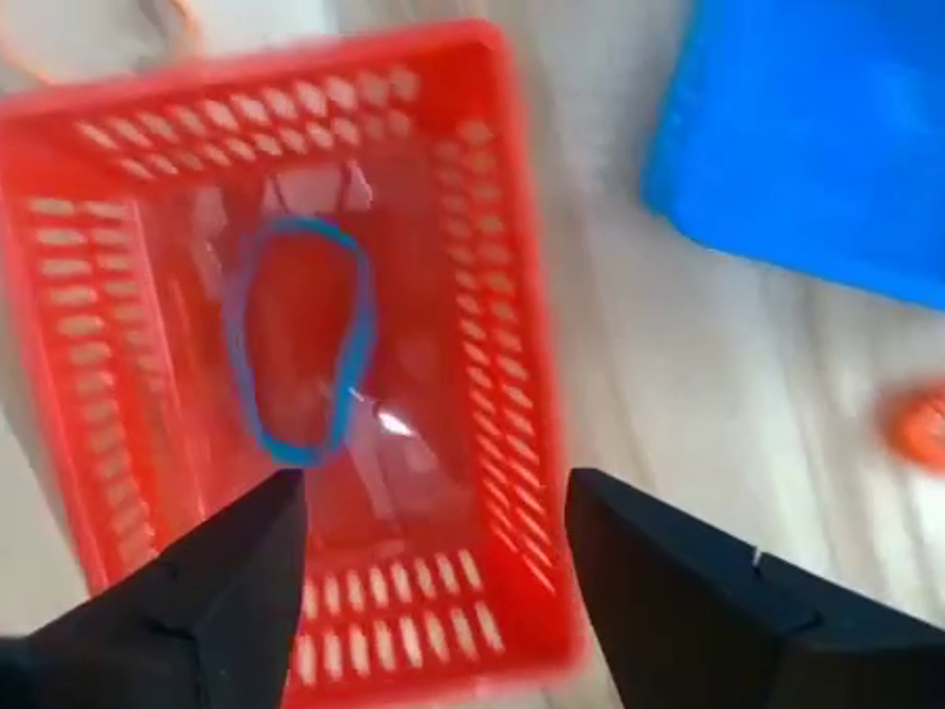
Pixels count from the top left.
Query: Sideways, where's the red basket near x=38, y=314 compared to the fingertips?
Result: 8.6 cm left
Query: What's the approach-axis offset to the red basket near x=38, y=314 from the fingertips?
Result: 4.5 cm
